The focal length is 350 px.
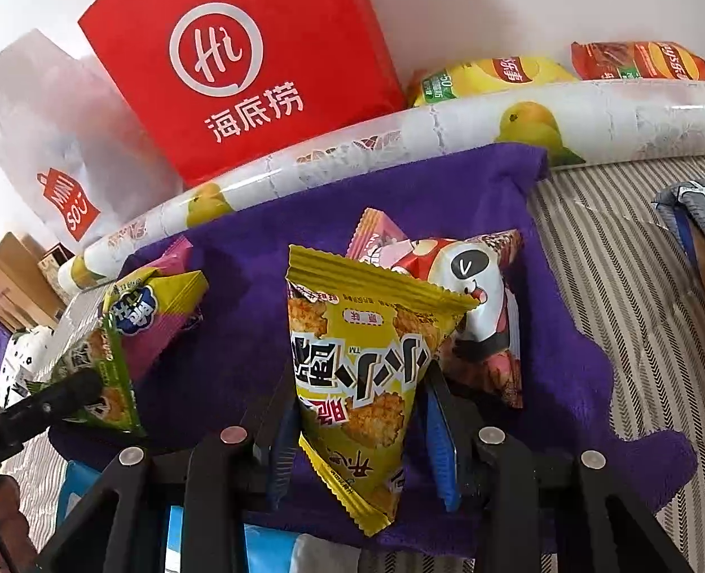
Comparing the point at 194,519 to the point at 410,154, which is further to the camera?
the point at 410,154

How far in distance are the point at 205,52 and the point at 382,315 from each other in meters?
0.254

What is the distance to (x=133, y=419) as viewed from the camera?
16.0 cm

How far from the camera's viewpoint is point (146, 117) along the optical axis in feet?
0.846

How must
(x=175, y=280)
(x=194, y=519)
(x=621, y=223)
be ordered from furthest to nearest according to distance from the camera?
(x=175, y=280) → (x=621, y=223) → (x=194, y=519)

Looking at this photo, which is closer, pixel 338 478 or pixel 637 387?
pixel 338 478

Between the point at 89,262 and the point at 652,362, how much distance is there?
509 mm

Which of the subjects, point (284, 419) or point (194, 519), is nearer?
point (194, 519)

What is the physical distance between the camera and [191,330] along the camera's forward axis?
23.4cm

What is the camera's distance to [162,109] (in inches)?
9.88

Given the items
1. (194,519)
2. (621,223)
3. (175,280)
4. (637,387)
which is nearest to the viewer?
(194,519)

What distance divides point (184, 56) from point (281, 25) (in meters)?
0.086

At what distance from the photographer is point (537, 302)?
12.6cm

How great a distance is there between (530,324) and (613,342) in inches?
2.21

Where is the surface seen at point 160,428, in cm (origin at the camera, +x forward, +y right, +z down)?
(19.0, -12.7, 9.4)

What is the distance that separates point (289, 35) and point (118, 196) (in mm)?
249

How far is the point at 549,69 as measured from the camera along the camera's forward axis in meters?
0.231

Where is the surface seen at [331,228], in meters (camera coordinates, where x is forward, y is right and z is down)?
(0.239, -0.014, -0.040)

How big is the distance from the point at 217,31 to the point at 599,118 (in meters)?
0.279

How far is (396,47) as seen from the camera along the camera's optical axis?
294mm

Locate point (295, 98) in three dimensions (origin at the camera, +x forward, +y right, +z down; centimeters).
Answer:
(24.0, -4.5, -14.5)

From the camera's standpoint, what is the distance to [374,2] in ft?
0.848

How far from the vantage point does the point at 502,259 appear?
0.131m
